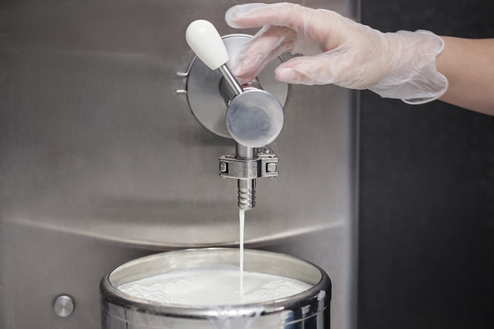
Question: Estimate the distance between the camera and the metal clamp at pixel (248,166). A rough figure will do. Don't use digits.
Answer: thirty-five inches

Question: dist the shiny metal pipe at pixel (246,183) to the metal clamp at pixel (248,166)? A rough figure will do. Don't use digits.
Answer: one inch

Question: width check, the shiny metal pipe at pixel (246,183) vs 1.7 inches: is it wider
Answer: no

Question: Which is the closer of the two, the circular metal flange at pixel (212,80) or the white valve handle at pixel (207,43)?
Answer: the white valve handle

Question: Does the circular metal flange at pixel (212,80) have a width larger than 10 inches?
Answer: no

